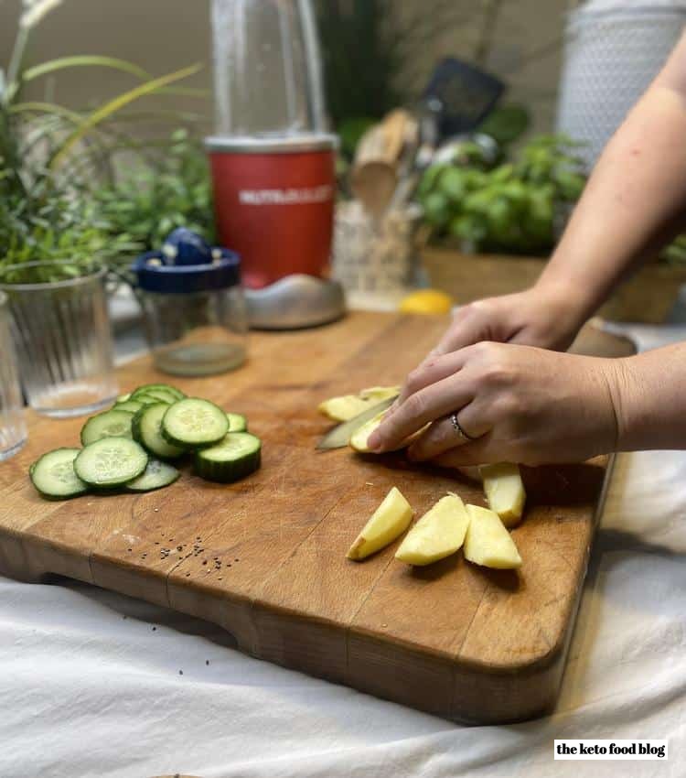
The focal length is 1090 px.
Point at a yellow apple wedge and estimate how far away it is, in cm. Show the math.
Pixel: (369, 428)
Opposite edges: (350, 437), (425, 428)
Span in the image = sqrt((425 - 350)^2 + (437 - 428)^2) = 76 px
Actual span ≈ 5.2 cm
Depth = focal length * actual span / span in the image = 1090 * 5.2 / 76 = 74.6 cm
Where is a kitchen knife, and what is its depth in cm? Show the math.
Pixel: (351, 426)
Opposite edges: (317, 448), (397, 394)
Span in the image = sqrt((397 - 317)^2 + (448 - 394)^2) = 97 px
Actual span ≈ 6.8 cm
Depth = focal length * actual span / span in the image = 1090 * 6.8 / 97 = 76.4 cm
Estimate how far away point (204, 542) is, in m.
0.68
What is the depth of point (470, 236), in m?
1.08
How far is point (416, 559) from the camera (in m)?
0.64
